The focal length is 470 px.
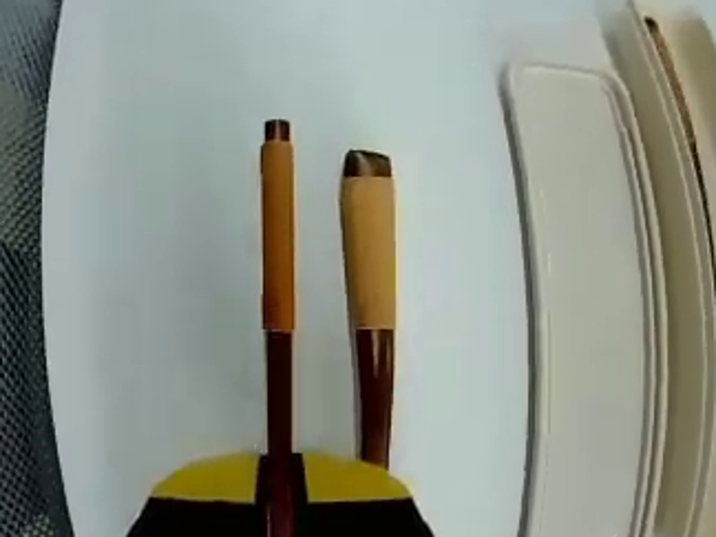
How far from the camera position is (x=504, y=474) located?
14.1cm

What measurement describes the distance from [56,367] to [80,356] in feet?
0.035

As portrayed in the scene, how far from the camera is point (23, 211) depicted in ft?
0.484

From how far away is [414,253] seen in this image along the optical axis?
5.87 inches

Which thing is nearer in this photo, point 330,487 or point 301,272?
point 330,487

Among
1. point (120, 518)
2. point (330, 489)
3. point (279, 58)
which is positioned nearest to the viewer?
point (330, 489)

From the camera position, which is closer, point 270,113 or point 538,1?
point 270,113

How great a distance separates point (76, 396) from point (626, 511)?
0.207 m

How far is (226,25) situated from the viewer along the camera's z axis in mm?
156

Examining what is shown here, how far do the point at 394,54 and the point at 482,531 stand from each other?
17.1 cm

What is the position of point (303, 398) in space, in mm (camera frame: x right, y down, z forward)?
(-16, 40, 139)

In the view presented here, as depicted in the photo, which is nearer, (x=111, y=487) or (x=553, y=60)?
(x=111, y=487)

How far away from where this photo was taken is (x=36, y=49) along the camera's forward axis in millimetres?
150

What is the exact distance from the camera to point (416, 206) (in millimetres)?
151

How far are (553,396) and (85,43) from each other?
22.2 centimetres

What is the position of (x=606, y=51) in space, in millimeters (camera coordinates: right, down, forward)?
(116, -92, 171)

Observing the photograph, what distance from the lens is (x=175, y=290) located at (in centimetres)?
14.0

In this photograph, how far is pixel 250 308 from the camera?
0.141 m

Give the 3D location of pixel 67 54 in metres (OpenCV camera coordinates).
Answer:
(-0.115, -0.088, 0.148)

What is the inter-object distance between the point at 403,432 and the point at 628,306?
0.094 m

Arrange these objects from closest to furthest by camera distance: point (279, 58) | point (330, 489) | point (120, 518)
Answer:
1. point (330, 489)
2. point (120, 518)
3. point (279, 58)

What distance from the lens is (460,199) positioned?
0.153m

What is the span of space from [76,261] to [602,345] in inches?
7.32
